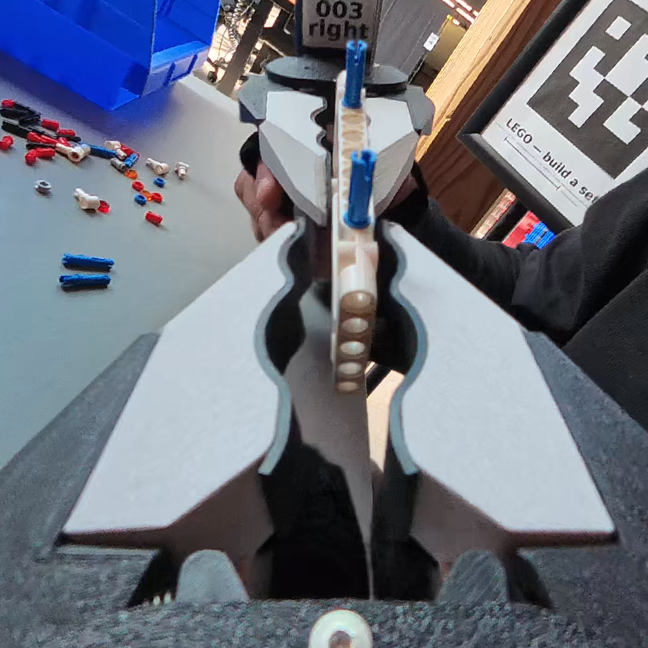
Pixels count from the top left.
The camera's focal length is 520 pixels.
Depth estimate for the spot at pixel (x=216, y=55), please. -> 3466 mm
Tell me the distance between the spot at pixel (x=305, y=86) and the spot at pixel (x=216, y=55). -> 3736 mm
Taking depth into account, what's the distance between the spot at pixel (x=457, y=343) and the spot at pixel (x=600, y=113)? -> 624 mm
How far off is the spot at pixel (x=457, y=343) from whoever took this picture? -> 93 mm
In this picture, how far from the camera is the spot at pixel (x=590, y=373)? -> 326 mm
